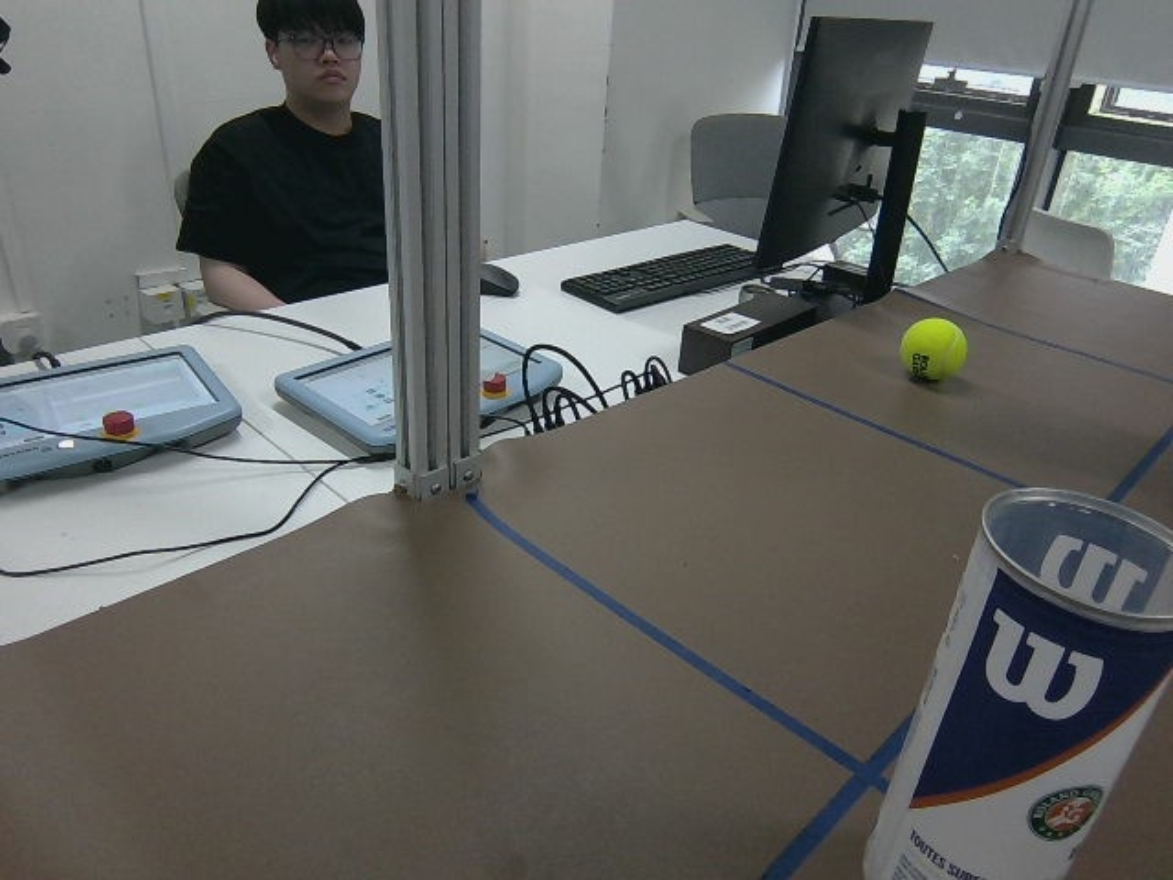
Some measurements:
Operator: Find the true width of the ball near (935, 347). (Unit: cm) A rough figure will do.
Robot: I'd put it at 7 cm.
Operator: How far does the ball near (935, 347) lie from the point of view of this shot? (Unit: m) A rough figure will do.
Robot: Estimated at 0.92 m.
